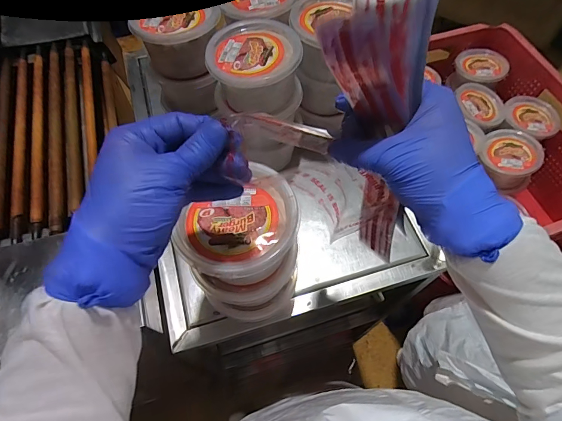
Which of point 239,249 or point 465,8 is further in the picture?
point 465,8

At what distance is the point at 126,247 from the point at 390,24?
0.20 m

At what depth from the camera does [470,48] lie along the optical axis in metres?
0.94

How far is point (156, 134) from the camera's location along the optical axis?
9.04 inches

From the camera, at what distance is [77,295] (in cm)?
19.2

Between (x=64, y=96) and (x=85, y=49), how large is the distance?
0.12 m

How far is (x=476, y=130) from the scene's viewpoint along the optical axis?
804 mm

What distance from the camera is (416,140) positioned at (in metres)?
0.23

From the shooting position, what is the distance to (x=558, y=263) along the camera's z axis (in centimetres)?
22.8

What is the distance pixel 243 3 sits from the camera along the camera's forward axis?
0.52 meters

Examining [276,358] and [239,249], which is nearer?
[239,249]

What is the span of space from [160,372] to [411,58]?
1129 mm

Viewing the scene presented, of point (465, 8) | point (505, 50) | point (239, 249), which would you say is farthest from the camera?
point (465, 8)

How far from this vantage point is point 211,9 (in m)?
0.51

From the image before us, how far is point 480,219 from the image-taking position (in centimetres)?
22.1

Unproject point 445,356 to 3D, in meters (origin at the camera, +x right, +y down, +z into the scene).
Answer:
(0.245, 0.218, 0.540)

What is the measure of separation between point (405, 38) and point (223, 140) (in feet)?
0.41

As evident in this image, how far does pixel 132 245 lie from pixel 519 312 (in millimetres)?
244

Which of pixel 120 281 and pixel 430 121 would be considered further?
pixel 430 121

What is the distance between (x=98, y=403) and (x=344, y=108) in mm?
242

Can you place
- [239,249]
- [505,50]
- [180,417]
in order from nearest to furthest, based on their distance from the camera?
1. [239,249]
2. [505,50]
3. [180,417]

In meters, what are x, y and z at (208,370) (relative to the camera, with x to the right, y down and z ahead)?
(-0.231, 0.509, 1.150)

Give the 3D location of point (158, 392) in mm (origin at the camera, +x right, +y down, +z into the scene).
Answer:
(-361, 538, 1069)
